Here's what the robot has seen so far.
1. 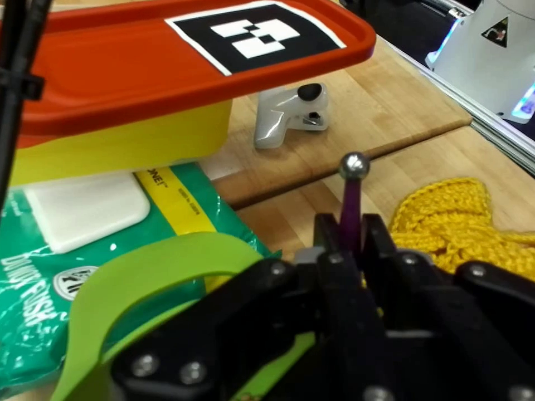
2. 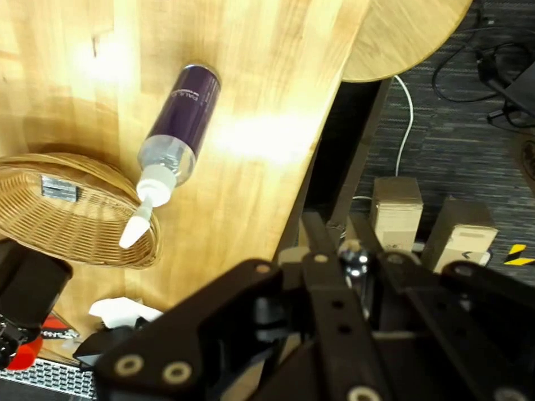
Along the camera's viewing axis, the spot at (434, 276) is 5.0 inches out.
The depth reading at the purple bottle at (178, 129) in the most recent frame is 14.0 inches.
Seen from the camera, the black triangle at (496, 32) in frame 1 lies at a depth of 21.3 inches.
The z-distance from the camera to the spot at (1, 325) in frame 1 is 8.2 inches.
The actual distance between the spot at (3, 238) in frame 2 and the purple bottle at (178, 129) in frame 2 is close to 20.0 inches.
